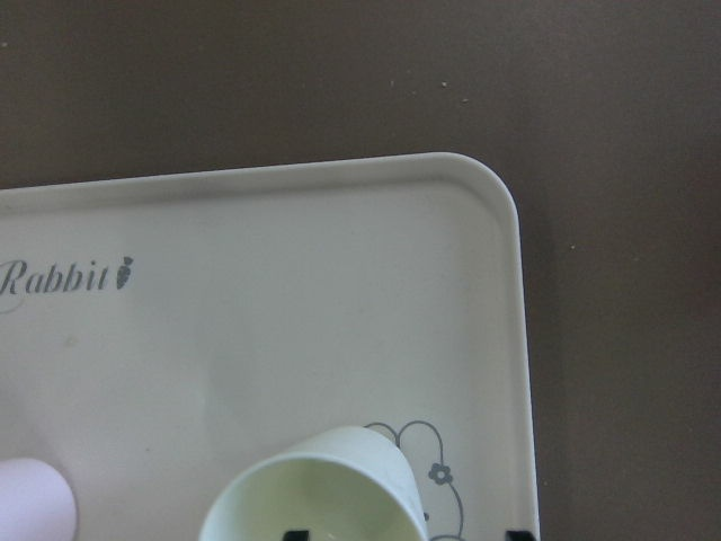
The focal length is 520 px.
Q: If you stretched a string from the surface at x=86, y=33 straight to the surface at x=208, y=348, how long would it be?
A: Roughly 18.4 centimeters.
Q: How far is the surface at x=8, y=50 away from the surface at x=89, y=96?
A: Roughly 5.9 centimeters.
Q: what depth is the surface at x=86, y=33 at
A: Roughly 28.1 centimeters.
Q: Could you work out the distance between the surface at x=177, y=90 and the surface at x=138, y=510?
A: Roughly 21.4 centimeters.
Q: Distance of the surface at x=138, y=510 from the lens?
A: Roughly 25.8 centimeters.
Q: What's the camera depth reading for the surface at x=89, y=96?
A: Roughly 27.9 centimeters.
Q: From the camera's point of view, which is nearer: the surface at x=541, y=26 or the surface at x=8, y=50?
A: The surface at x=541, y=26.
